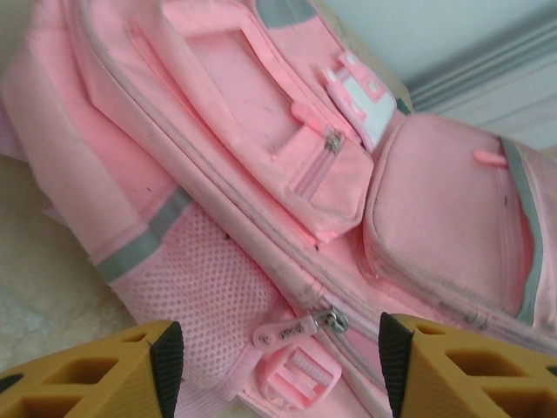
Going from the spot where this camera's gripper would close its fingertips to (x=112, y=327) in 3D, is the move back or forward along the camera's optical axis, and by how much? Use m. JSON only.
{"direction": "forward", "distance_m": 0.088}

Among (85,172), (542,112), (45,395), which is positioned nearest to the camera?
(45,395)

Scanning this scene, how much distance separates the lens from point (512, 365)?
6.4 cm

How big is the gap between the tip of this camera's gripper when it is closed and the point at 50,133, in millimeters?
128

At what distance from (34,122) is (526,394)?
0.598 feet

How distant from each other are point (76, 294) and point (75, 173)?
6.8 centimetres

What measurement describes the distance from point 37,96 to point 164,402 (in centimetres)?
13.6

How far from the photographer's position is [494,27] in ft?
2.529

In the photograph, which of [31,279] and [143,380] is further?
[31,279]

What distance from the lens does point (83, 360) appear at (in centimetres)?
7.1

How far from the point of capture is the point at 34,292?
160mm

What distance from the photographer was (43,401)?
59mm

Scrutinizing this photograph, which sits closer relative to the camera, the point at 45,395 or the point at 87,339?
the point at 45,395

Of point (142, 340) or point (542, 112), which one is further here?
point (542, 112)

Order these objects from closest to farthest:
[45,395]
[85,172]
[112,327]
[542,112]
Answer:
[45,395] → [85,172] → [112,327] → [542,112]

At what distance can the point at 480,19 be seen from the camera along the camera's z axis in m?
0.740

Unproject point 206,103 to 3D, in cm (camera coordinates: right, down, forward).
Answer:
(-3.5, -5.3, 17.2)

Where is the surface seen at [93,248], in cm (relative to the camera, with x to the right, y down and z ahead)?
(-7.7, 1.7, 14.3)

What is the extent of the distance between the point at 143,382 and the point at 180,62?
0.495 ft

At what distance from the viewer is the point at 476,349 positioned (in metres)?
0.071

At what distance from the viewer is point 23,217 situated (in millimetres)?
165

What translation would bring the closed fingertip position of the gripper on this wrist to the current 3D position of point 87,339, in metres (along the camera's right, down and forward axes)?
(-0.097, 0.031, 0.077)

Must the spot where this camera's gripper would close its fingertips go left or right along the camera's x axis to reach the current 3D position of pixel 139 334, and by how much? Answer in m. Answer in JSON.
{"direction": "left", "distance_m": 0.034}

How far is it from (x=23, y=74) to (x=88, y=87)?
24 mm

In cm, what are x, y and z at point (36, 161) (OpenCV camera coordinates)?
(-10.2, -2.0, 14.4)

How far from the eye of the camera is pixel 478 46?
80.6cm
